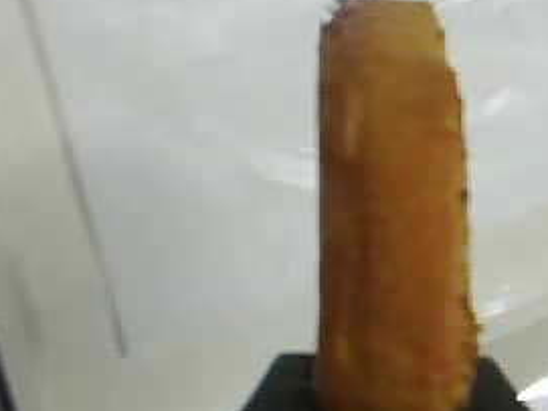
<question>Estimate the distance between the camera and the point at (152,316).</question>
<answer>27.9 cm.</answer>
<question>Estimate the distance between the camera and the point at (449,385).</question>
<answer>10.1 cm.</answer>
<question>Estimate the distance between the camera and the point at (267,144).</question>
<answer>28.4 cm.</answer>
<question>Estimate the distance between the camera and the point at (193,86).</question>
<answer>27.4 cm.</answer>
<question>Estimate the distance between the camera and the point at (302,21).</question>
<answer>28.2 cm.</answer>
